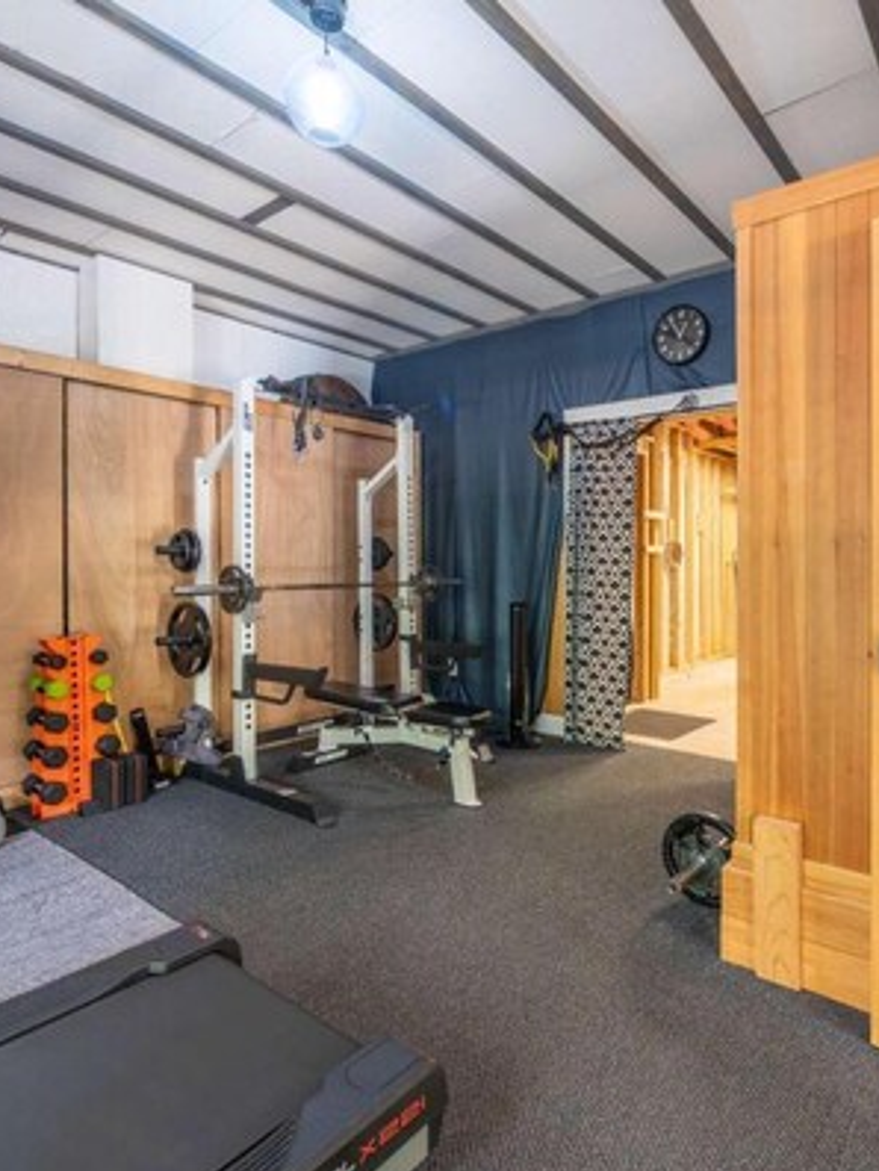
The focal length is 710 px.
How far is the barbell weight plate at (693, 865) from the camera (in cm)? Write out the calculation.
Opposite edges: (697, 811), (698, 905)
Actual size ≈ 33.7 cm
Apparent size = sqrt((698 - 697)^2 + (905 - 811)^2) = 94 px
Depth = focal length * actual size / apparent size = 710 * 33.7 / 94 = 254.5 cm
